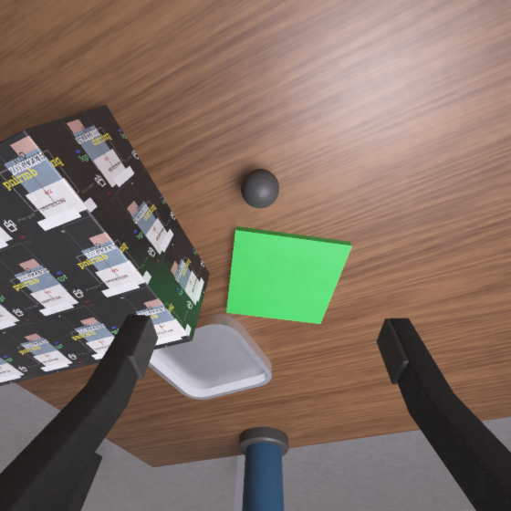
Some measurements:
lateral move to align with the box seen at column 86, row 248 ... Left 0.110 m
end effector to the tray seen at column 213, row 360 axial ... 0.138 m
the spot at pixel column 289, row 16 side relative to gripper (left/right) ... Right
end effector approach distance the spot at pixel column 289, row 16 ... 0.150 m
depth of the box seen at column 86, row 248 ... 0.172 m
